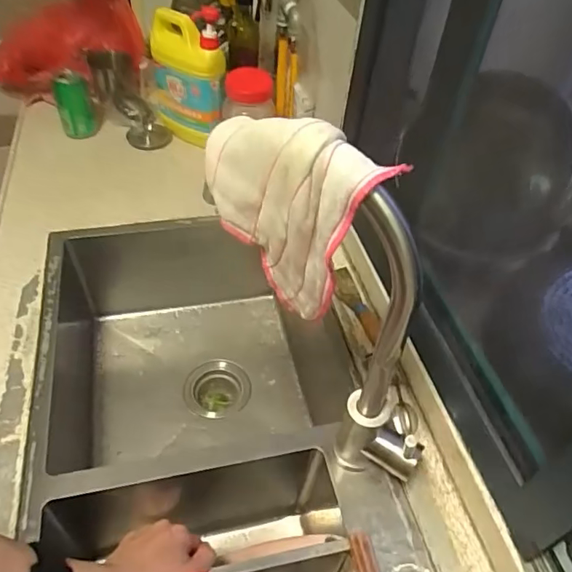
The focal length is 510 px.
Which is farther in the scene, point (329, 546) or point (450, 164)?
point (450, 164)

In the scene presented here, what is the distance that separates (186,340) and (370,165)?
64.3cm

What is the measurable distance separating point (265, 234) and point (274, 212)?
31 millimetres

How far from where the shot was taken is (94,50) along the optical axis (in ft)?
3.71

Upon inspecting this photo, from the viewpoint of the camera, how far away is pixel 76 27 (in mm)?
1142

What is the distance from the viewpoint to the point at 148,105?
40.88 inches

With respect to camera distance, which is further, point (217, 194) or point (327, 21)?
point (327, 21)

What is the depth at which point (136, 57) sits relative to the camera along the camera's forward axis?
109.5 cm

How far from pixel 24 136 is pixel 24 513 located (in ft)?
2.38

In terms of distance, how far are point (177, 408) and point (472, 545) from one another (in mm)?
478

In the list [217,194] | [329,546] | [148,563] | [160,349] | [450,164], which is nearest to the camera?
[217,194]

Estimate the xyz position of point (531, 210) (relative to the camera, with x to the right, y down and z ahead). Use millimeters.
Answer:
(319, -98, 663)

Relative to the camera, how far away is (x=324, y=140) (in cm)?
34.7

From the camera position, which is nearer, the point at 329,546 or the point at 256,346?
the point at 329,546

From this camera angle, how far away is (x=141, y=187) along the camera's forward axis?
905 mm

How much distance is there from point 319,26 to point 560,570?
2.505 feet

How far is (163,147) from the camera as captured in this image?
0.99 m

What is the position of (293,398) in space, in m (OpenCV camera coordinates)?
(0.013, 0.190, 0.862)

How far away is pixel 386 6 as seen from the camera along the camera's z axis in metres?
0.71

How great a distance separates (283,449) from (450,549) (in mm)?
200

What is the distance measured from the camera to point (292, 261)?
0.44 m

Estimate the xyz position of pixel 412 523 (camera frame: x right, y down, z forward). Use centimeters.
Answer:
(13.5, 25.2, 54.3)

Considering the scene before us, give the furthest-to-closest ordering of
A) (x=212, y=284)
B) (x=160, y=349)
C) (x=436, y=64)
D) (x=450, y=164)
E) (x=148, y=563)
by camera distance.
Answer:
(x=212, y=284) > (x=160, y=349) > (x=450, y=164) > (x=436, y=64) > (x=148, y=563)
